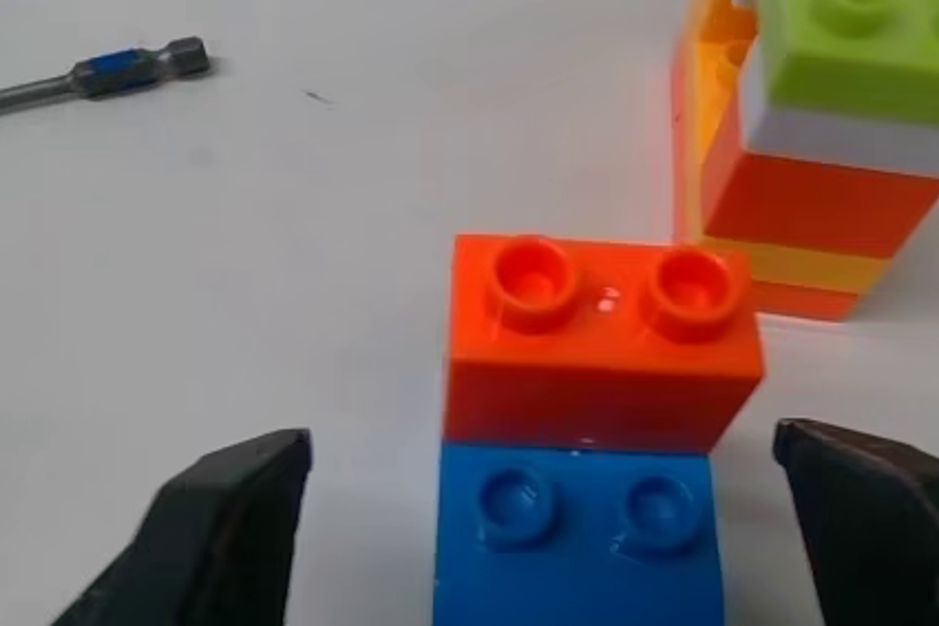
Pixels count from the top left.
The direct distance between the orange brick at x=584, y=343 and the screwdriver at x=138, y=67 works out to 0.121 m.
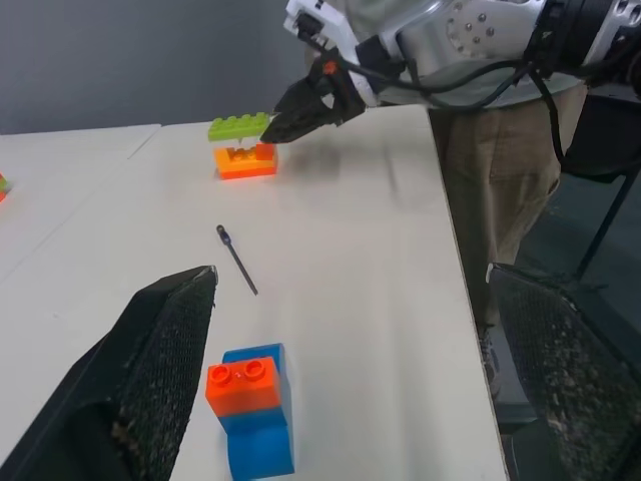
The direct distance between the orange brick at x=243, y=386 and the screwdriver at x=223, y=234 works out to 0.195 m.
